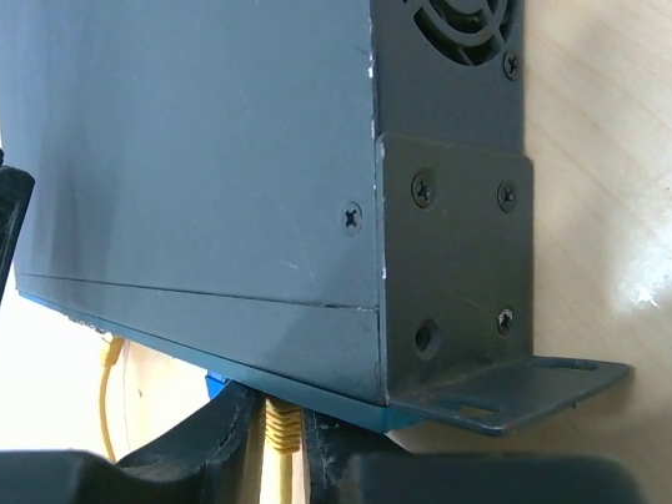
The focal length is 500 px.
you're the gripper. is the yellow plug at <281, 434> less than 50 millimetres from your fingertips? Yep.
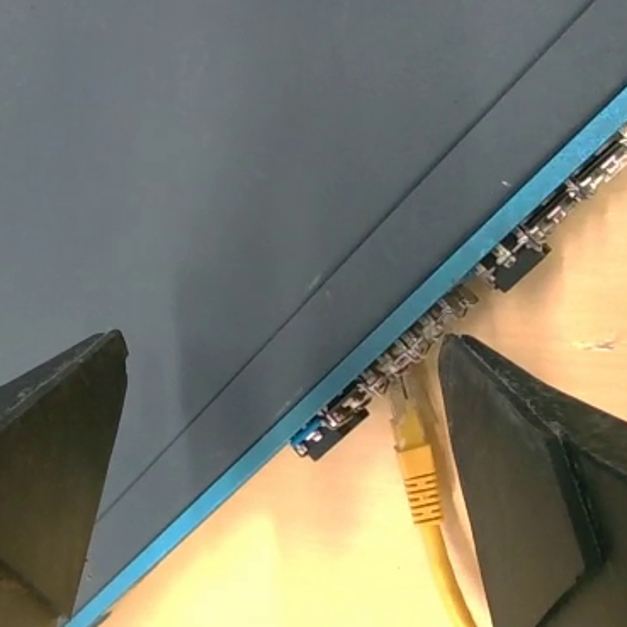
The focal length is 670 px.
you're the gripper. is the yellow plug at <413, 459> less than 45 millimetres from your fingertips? Nope.
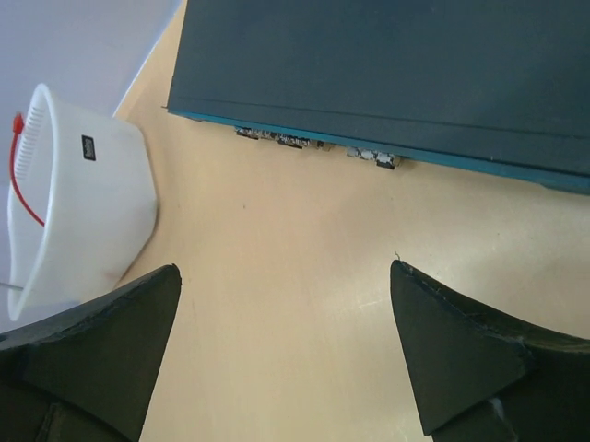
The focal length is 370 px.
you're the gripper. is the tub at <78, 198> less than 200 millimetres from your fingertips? Nope.
